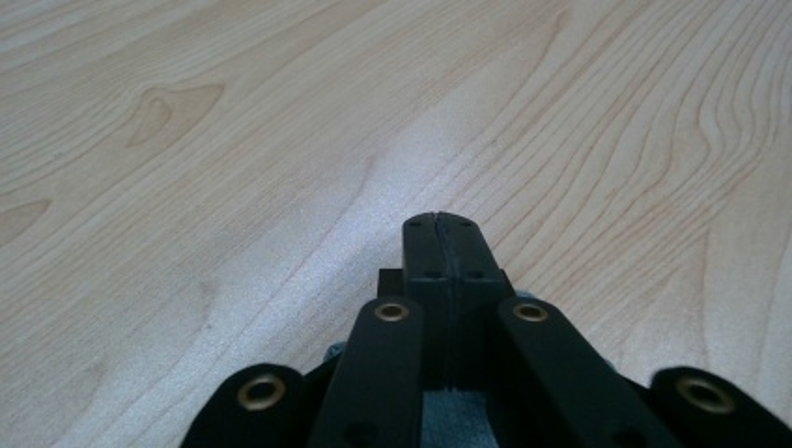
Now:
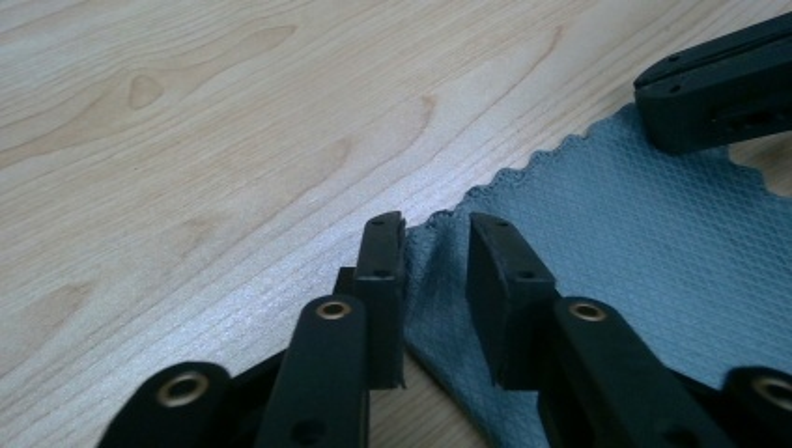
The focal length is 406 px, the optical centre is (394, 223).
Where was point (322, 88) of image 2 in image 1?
[75, 290]
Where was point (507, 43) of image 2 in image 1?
[309, 189]
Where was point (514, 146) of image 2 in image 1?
[308, 340]
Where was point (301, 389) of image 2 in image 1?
on the gripper
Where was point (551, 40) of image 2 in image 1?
[362, 176]
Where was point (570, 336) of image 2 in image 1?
on the gripper
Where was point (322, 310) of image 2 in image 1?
on the gripper
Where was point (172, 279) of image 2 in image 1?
out of view
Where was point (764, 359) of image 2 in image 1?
out of view
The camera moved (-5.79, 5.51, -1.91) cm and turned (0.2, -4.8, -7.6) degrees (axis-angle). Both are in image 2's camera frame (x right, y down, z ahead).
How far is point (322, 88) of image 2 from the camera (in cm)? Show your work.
Same point in image 1: (75, 290)
Lens distortion: small
Corrected for the turn = (75, 290) rotated by (-0.2, 4.8, 7.6) degrees = (121, 249)
Disparity in x = 121 - 322 = -201 px
Pixels from centre = 121 - 394 = -273 px
Depth = (focal length * move right - pixels from centre * move ahead) / disparity = (406 * (-5.79) - (-273) * (-1.91)) / (-201) = (-2350.74 - 521.43) / (-201) = -2872.17 / (-201) = 14.3 cm
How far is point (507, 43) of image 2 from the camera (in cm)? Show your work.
Same point in image 1: (309, 189)
Lens distortion: small
Corrected for the turn = (309, 189) rotated by (-0.2, 4.8, 7.6) degrees = (349, 182)
Disparity in x = 349 - 507 = -158 px
Pixels from centre = 349 - 394 = -45 px
Depth = (focal length * move right - pixels from centre * move ahead) / disparity = (406 * (-5.79) - (-45) * (-1.91)) / (-158) = (-2350.74 - 85.95) / (-158) = -2436.69 / (-158) = 15.4 cm
